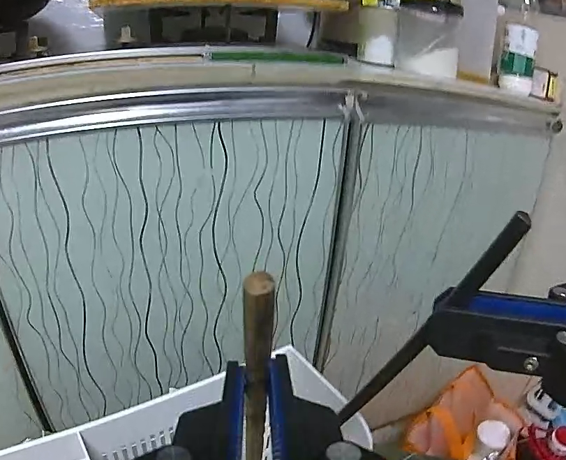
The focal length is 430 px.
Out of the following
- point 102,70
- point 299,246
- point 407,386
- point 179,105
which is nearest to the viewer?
point 102,70

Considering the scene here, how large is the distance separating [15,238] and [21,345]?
6.36 inches

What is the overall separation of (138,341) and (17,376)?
0.19 m

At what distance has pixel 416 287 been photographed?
668 millimetres

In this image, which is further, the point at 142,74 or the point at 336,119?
the point at 336,119

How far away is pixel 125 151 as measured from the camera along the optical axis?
0.43m

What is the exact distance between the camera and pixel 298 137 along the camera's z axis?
1.637ft

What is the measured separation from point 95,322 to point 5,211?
0.616 feet

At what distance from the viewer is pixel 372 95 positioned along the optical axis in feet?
1.63

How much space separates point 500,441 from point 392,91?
61.7 cm

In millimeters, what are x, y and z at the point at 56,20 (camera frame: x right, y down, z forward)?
(-497, -489, 790)

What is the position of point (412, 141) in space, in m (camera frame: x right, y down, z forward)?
(0.171, -0.118, 0.540)

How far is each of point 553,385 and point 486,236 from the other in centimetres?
63.6

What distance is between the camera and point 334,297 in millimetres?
611

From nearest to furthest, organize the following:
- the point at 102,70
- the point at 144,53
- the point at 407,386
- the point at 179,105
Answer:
the point at 102,70 < the point at 179,105 < the point at 144,53 < the point at 407,386

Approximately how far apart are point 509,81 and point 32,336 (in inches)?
33.26

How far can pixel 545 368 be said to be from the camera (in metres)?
0.11

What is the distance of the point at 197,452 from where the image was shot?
0.08 metres

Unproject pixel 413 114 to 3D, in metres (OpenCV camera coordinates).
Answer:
(0.169, -0.151, 0.525)

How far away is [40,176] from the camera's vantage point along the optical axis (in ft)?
1.34

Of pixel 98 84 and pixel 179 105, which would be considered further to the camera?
pixel 179 105

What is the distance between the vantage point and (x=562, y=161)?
0.65 m

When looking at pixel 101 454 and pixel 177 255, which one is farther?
pixel 177 255
